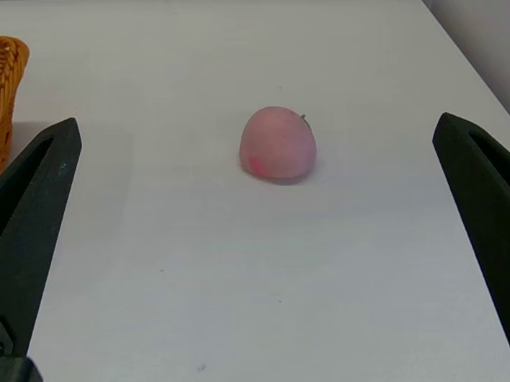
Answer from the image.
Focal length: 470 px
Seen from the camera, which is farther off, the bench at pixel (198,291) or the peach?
the peach

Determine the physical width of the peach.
~6.5 cm

